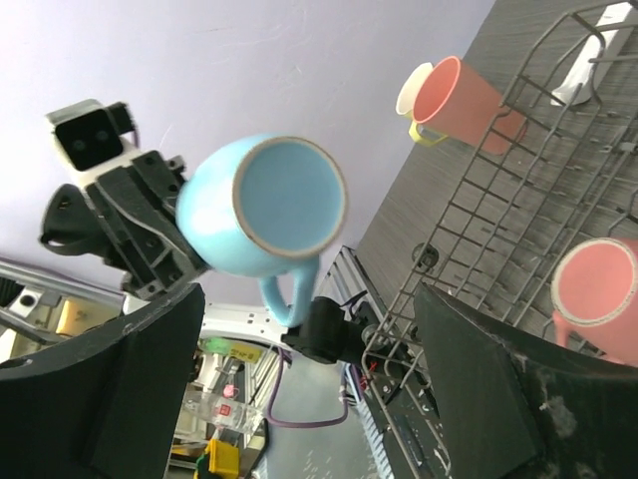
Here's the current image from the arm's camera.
Operator: Is the horizontal gap from the salmon-pink mug at pixel (x=594, y=284) to the right edge bigger than half the image width?
Robot: no
Operator: An arrow drawn on the photo from the light blue ceramic mug at pixel (x=262, y=207) to the salmon-pink mug at pixel (x=594, y=284) points which way horizontally, left or right?
Robot: right
